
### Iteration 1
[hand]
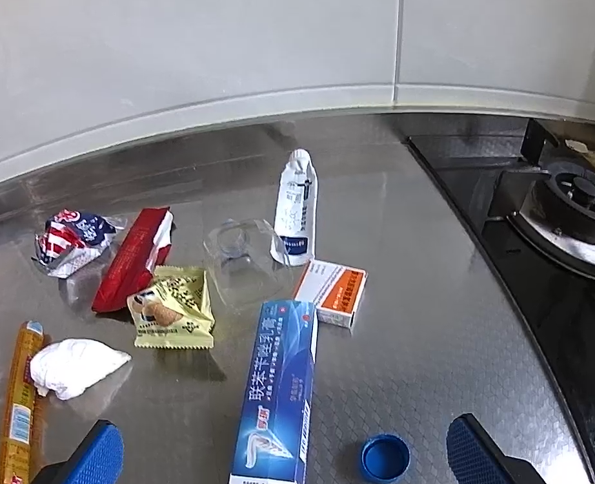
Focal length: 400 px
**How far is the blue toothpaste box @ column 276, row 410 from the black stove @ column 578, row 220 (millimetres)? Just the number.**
355

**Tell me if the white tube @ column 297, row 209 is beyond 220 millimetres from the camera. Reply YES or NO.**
YES

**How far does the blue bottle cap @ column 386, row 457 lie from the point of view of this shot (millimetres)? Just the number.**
222

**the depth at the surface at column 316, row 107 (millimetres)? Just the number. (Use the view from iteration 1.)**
492

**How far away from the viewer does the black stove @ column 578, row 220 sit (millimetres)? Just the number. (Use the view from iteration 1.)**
341


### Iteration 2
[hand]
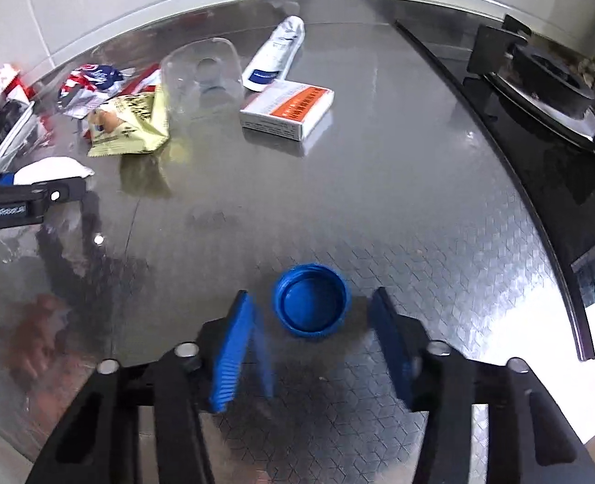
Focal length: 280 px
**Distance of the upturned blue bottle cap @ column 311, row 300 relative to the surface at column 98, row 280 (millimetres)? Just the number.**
131

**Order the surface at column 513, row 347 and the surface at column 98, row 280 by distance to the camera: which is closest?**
surface at column 513, row 347

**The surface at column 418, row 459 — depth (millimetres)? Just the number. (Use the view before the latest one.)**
223

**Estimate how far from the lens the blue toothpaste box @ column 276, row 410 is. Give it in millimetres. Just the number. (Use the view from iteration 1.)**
230

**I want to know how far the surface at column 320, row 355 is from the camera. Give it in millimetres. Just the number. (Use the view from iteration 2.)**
117

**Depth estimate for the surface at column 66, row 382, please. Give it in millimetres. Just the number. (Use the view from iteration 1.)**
243

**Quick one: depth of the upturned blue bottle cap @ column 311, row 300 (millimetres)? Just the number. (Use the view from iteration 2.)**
126

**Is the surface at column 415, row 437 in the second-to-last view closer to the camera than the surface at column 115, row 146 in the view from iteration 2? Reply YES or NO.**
NO

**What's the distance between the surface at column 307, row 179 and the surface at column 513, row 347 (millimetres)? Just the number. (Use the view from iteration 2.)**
152

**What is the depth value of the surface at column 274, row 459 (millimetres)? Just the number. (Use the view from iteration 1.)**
206

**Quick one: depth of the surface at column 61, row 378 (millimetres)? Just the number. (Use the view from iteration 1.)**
242

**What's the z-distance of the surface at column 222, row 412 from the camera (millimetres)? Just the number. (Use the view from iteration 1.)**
255

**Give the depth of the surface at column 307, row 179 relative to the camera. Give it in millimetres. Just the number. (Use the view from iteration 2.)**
166

